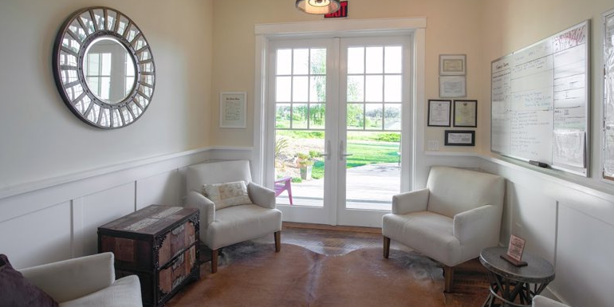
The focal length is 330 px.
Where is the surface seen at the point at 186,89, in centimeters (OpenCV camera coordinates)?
(-123, -65, 336)

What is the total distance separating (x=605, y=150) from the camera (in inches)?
68.4

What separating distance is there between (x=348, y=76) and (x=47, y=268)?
3.08 metres

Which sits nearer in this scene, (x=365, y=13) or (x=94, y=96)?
(x=94, y=96)

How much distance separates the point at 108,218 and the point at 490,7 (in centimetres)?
376

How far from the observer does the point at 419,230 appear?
2.57 metres

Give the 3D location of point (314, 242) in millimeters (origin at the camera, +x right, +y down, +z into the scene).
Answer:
(79, 901, 3315)

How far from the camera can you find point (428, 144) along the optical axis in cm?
346

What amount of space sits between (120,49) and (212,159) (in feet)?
5.62

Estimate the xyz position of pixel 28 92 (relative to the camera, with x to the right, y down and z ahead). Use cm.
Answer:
(-150, -33, 179)

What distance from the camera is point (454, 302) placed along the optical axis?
224cm

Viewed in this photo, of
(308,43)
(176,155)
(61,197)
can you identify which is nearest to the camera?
(61,197)

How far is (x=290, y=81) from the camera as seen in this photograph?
12.5 feet

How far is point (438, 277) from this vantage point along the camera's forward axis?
2576 millimetres

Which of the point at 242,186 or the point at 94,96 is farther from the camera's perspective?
the point at 242,186

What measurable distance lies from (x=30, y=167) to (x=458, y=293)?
9.24 ft

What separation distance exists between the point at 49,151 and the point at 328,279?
2043 mm

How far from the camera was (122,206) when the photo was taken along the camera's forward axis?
2.48 m

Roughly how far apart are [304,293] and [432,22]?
290 cm

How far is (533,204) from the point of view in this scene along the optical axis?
94.5 inches

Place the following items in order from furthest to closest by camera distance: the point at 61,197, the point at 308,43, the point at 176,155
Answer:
the point at 308,43, the point at 176,155, the point at 61,197

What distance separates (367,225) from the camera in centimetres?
374
